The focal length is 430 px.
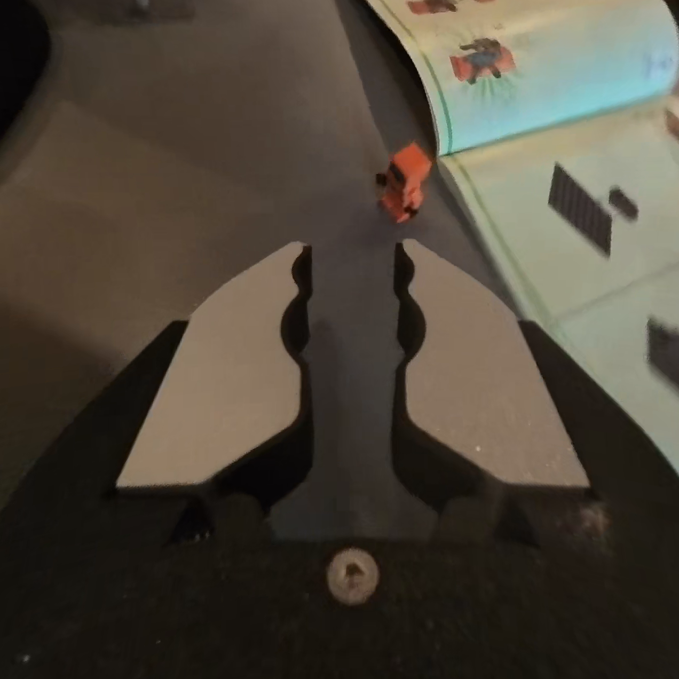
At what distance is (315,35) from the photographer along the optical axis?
223 mm

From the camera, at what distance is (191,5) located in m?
0.216

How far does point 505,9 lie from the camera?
0.708 feet

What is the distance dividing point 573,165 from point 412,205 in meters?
0.109

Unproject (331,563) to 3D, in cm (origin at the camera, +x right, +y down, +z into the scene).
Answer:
(-0.1, 2.5, 5.6)

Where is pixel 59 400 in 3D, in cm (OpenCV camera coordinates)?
(-10.3, 2.0, 16.8)

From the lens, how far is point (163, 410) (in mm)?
78

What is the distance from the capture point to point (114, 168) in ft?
0.622

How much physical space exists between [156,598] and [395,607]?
26 millimetres

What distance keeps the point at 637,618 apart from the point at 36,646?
0.063m

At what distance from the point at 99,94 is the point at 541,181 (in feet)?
0.750

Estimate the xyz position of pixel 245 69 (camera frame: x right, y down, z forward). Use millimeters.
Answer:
(-51, -147, 212)

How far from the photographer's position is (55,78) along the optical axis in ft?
0.641

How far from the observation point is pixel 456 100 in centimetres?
20.1

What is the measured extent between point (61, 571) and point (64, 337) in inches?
5.40

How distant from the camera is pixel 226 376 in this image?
0.274ft

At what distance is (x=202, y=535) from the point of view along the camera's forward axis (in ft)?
0.233
